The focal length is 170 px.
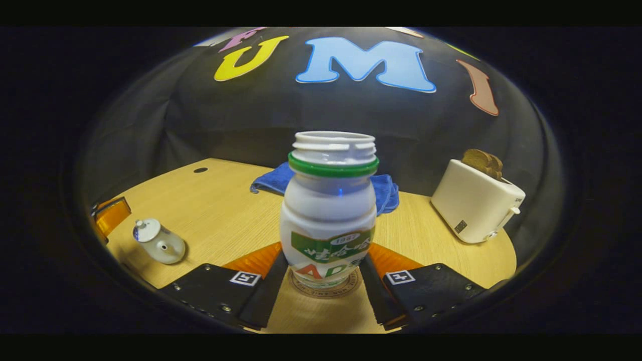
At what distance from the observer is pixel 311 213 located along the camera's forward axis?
0.078 metres

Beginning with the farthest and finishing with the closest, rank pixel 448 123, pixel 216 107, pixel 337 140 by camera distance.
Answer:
pixel 216 107 → pixel 448 123 → pixel 337 140

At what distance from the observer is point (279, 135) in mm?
460

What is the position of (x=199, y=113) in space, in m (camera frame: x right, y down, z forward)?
(-0.466, -0.307, 0.417)

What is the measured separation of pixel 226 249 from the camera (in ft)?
0.591

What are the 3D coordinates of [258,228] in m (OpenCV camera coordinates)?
(-0.103, 0.081, 0.234)

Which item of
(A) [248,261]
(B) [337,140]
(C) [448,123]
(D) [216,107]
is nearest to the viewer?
(B) [337,140]

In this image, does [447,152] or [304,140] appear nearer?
[304,140]

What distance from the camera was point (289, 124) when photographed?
1.410ft

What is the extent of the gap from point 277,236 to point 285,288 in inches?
3.73

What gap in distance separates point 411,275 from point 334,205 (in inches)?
2.66

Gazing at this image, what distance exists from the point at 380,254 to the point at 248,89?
578 mm

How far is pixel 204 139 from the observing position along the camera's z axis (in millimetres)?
479

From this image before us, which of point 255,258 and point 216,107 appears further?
point 216,107

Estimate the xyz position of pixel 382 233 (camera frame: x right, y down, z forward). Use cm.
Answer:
(11.0, 10.2, 26.7)

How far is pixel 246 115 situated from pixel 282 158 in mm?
216

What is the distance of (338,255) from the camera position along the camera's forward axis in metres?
0.089

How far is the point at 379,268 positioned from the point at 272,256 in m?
0.080

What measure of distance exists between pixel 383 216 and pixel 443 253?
0.534 ft

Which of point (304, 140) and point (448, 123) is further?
point (448, 123)

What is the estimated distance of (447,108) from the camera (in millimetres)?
277

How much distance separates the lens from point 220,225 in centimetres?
22.5

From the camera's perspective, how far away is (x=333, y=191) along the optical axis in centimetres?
7.6
